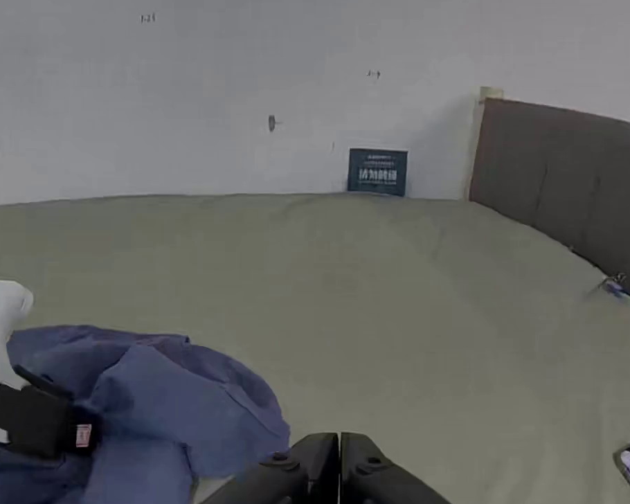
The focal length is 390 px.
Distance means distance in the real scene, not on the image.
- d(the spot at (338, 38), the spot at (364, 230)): 0.550m
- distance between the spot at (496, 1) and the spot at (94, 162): 1.242m
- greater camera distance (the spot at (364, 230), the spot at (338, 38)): the spot at (338, 38)
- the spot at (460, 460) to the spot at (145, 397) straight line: 0.255m
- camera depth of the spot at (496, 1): 0.947m
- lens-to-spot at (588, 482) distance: 0.242m
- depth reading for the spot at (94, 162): 0.936m
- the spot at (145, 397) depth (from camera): 0.262m
